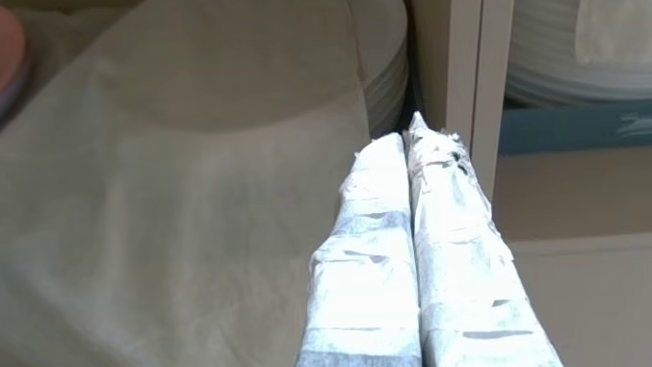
Prompt: If you stretched a string from the blue tray @ (651, 115) straight to the point at (275, 241), how long would it be in millimeters? Answer in a sentence.
Response: The point at (275, 241) lies at a distance from the blue tray @ (651, 115) of about 274 millimetres.

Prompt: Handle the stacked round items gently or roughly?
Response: Gently

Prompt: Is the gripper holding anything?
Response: No, nothing can be seen held between its fingers.

Prompt: Please tell me the depth of the point at (540, 111) as seen from the camera. (in millimeters) Answer in a sentence.
Response: The estimated depth of the point at (540, 111) from the camera is 427 millimetres.

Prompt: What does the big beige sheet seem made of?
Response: It seems to be made of fabric.

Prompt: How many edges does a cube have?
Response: A cube has twelve edges.

Prompt: Need depth of the point at (614, 322) from the camera. (in millimeters) Answer in a sentence.
Response: The z-distance from the camera to the point at (614, 322) is 443 millimetres.

Prompt: Camera-to-blue tray @ (651, 115) range in millimeters? Answer in a sentence.
Response: The blue tray @ (651, 115) appears at a camera distance of 423 millimetres.

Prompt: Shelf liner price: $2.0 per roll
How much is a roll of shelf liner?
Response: $2.0 per roll

